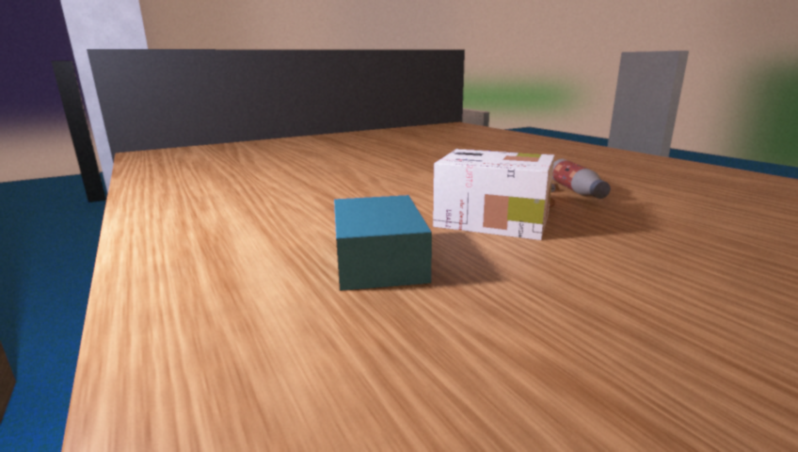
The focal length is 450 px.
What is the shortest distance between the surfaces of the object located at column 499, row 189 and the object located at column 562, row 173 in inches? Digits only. 4.1
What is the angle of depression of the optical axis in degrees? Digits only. 20
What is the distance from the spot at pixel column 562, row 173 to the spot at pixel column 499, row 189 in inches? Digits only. 11.3
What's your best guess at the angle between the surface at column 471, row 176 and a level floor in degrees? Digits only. 90
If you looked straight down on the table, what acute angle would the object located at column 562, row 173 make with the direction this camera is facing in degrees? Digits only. 7
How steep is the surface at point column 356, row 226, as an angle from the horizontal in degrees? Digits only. 0
